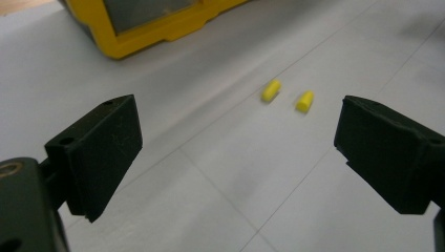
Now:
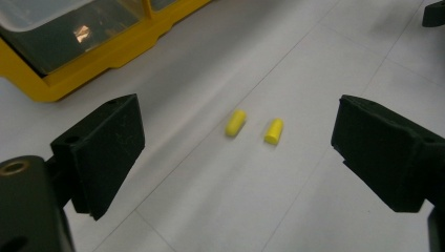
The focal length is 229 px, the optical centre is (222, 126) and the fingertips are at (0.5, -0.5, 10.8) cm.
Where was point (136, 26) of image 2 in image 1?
[190, 9]
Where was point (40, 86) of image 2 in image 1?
[112, 40]
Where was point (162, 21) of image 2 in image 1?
[210, 7]
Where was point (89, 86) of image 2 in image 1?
[145, 53]
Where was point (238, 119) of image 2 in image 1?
[272, 90]
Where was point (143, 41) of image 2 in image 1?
[193, 21]
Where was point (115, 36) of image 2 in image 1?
[172, 13]
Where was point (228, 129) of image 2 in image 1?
[263, 97]
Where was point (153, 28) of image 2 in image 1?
[203, 12]
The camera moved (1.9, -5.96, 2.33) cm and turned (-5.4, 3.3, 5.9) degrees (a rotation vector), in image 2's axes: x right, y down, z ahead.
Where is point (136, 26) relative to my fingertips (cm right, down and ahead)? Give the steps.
Same point in image 1: (190, 9)
Lens distortion: small
Without the rotation = (190, 9) rotated by (5.4, -3.3, -5.9) degrees = (160, -16)
Disparity in y = -16 − 26 = -42 px
Pixels from centre = -16 − 126 = -142 px
Depth = (focal length × move down − pixels from centre × move ahead) ÷ disparity = (229 × (-5.96) − (-142) × 2.33) ÷ (-42) = (-1364.84 − (-330.86)) ÷ (-42) = -1033.98 ÷ (-42) = 24.6 cm
Right of the camera = (x − centre x) × depth ÷ focal length = (136 − 222) × 24.6 ÷ 229 = -9.2 cm
Down from the camera = (y − centre y) × depth ÷ focal length = (26 − 126) × 24.6 ÷ 229 = -10.7 cm
From the fingertips = (right, down, depth) − fingertips = (-9.2, -10.7, 24.6) − (0.5, -0.5, 10.8) = (-9.7, -10.2, 13.8) cm
Between the fingers? no
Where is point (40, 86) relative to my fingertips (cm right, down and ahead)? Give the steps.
Same point in image 1: (112, 40)
Lens distortion: small
Without the rotation = (112, 40) rotated by (5.4, -3.3, -5.9) degrees = (80, 25)
Disparity in y = 25 − 86 = -61 px
Pixels from centre = 25 − 126 = -101 px
Depth = (focal length × move down − pixels from centre × move ahead) ÷ disparity = (229 × (-5.96) − (-101) × 2.33) ÷ (-61) = (-1364.84 − (-235.33)) ÷ (-61) = -1129.51 ÷ (-61) = 18.5 cm
Right of the camera ≈ -14.9 cm
Down from the camera ≈ -3.2 cm
From the fingertips = (right, down, depth) − fingertips = (-14.9, -3.2, 18.5) − (0.5, -0.5, 10.8) = (-15.4, -2.7, 7.7) cm
Between the fingers? no
